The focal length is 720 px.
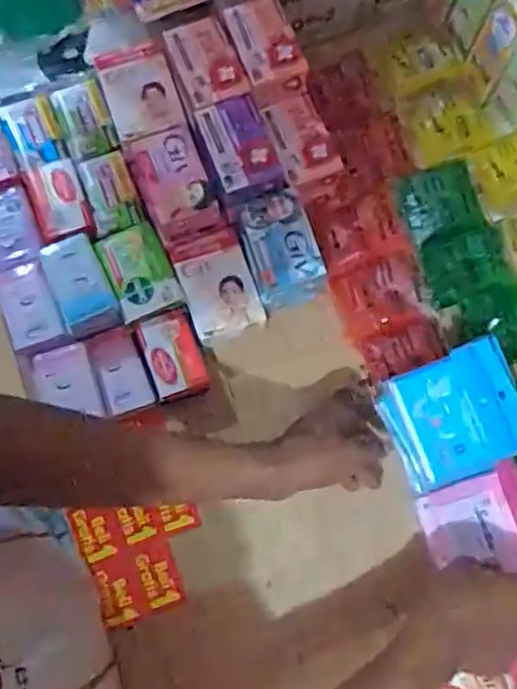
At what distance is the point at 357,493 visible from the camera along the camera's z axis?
0.65m

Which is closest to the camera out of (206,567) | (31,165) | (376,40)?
(206,567)

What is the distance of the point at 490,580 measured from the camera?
536mm

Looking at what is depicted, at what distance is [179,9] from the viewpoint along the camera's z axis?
76.6 cm

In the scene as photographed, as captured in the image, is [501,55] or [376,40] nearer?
[501,55]

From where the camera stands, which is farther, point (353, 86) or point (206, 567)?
point (353, 86)

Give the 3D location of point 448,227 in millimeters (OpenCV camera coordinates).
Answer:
(183, -111, 708)

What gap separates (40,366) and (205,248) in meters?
0.19

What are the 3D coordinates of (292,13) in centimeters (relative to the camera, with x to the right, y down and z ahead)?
(3.3, -32.3, 73.0)

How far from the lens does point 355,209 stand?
2.346ft

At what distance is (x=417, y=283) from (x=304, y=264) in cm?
11.6

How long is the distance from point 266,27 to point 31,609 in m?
0.55

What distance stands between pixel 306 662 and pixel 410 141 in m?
0.51

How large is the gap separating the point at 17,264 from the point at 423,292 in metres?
0.39

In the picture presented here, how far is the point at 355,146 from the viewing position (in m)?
0.73

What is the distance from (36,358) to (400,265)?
353 mm

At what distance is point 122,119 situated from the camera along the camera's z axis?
0.69m

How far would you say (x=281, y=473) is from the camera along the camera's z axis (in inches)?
21.40

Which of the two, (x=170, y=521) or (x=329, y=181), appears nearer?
(x=170, y=521)

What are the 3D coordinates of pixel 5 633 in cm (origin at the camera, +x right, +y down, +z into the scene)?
(-14.8, 16.9, 40.6)

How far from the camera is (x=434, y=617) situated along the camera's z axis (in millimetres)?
509

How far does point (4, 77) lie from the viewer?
762 mm

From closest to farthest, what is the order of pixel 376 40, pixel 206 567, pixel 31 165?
pixel 206 567
pixel 31 165
pixel 376 40
